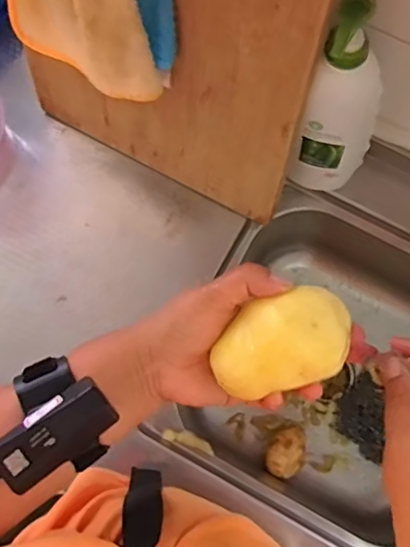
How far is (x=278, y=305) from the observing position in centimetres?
35.6

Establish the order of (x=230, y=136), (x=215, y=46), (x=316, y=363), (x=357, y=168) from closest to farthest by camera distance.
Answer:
1. (x=316, y=363)
2. (x=215, y=46)
3. (x=230, y=136)
4. (x=357, y=168)

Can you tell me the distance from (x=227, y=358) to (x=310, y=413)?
18.95 inches

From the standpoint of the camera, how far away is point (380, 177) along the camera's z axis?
0.683 meters

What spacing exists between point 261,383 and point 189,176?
38.0cm

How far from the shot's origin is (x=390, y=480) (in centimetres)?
35.5

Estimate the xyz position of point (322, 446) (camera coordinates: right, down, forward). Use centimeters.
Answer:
(16.9, 24.6, 79.7)

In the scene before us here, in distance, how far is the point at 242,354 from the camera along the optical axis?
0.356 meters

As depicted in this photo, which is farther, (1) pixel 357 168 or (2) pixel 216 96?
(1) pixel 357 168

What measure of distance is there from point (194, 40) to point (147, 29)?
4.4cm

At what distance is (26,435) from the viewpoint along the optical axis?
0.323 meters

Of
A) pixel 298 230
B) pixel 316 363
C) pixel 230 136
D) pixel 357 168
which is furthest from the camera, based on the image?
pixel 298 230

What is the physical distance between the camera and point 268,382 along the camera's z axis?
359 mm

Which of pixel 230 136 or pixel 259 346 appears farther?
pixel 230 136

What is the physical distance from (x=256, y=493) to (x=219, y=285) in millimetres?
370

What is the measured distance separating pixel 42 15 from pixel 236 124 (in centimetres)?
21.9

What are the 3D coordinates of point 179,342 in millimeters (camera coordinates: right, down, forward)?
(-16, 46, 376)

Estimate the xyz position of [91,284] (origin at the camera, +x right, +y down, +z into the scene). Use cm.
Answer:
(-13.4, 1.3, 69.6)

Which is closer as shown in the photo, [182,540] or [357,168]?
[182,540]

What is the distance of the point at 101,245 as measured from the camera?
0.706m

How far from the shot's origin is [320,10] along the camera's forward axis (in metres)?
0.424

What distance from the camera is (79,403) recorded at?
1.069 feet

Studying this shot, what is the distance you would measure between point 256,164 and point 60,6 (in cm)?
24.1
